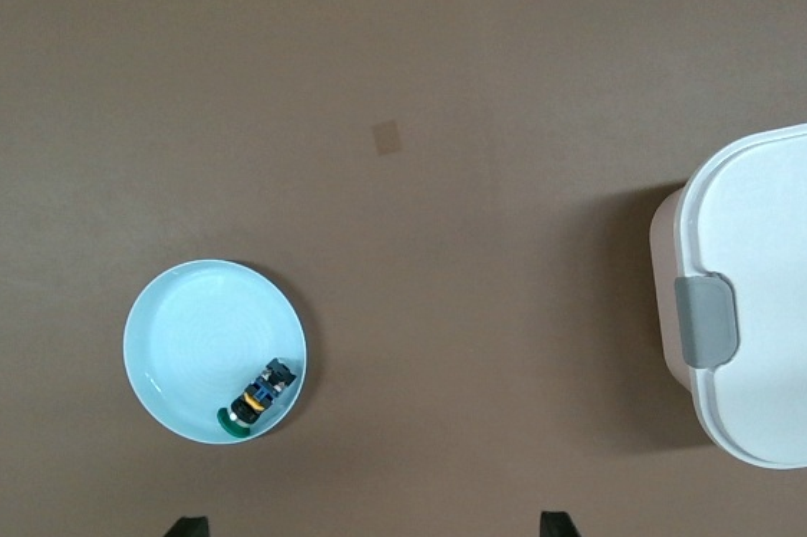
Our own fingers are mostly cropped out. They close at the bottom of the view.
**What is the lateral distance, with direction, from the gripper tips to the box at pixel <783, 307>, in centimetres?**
right: 26.0 cm

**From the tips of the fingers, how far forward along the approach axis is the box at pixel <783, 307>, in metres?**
approximately 0.214 m

